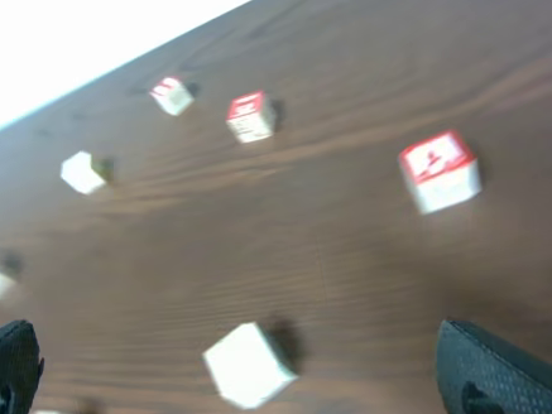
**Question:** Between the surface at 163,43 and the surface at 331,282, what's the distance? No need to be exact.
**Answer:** 51 cm

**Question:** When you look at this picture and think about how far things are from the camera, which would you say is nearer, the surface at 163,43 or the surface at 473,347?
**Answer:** the surface at 473,347

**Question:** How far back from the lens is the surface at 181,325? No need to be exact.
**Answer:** 29 cm

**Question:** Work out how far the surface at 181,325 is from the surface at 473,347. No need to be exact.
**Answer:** 24 cm

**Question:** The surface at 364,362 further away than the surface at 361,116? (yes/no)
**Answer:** no

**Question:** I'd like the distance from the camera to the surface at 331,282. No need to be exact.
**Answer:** 26 cm

